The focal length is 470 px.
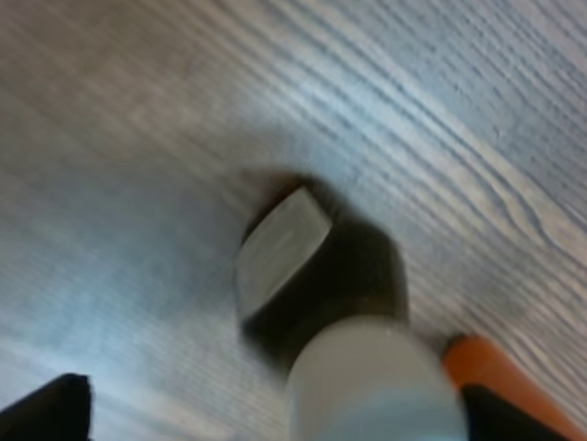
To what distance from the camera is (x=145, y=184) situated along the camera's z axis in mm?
168

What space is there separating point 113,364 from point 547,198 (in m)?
0.188

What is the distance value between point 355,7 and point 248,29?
37 mm

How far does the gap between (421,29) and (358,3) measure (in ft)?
0.078

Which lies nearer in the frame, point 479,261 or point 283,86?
point 283,86

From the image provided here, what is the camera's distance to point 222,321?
18.8cm

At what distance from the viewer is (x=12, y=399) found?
0.186 m

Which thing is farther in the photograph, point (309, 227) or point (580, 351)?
point (580, 351)

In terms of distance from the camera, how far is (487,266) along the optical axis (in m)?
0.198

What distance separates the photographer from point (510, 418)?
76 mm

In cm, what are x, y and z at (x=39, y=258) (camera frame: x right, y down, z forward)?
(-9.5, 1.4, 17.1)

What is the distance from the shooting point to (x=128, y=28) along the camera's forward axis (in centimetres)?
15.3

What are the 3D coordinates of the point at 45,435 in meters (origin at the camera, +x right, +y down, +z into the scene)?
(-0.041, 0.035, 0.074)

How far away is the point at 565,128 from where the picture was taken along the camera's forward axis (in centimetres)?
18.5

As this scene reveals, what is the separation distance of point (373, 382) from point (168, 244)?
11.2 cm

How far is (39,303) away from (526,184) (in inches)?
7.71

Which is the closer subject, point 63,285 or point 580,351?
point 63,285

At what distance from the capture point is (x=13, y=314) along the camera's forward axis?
17.5 centimetres

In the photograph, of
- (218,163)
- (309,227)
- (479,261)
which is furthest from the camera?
(479,261)

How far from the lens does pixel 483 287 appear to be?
0.201 meters

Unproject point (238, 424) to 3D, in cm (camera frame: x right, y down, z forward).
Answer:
(-2.5, 9.0, 20.4)

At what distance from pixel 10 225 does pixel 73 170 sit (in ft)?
0.104

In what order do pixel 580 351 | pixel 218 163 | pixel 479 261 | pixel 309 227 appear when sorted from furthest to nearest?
1. pixel 580 351
2. pixel 479 261
3. pixel 218 163
4. pixel 309 227
